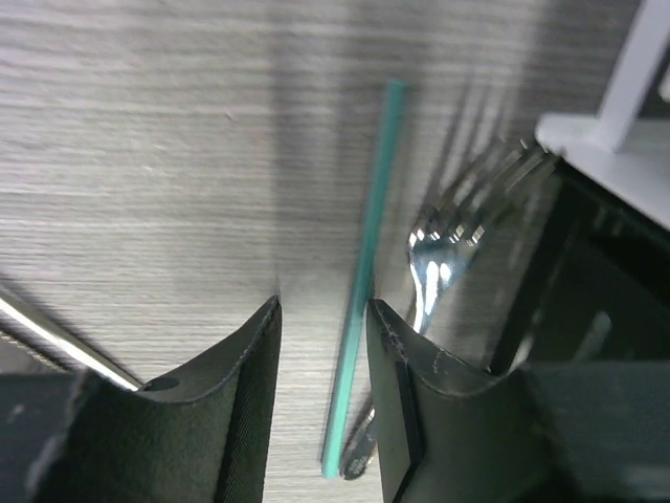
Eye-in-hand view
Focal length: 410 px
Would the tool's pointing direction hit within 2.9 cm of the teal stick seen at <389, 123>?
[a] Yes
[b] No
b

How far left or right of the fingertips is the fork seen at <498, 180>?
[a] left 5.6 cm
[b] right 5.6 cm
b

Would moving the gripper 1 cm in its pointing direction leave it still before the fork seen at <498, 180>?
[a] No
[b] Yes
b

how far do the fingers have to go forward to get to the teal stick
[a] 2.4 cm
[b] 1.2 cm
a

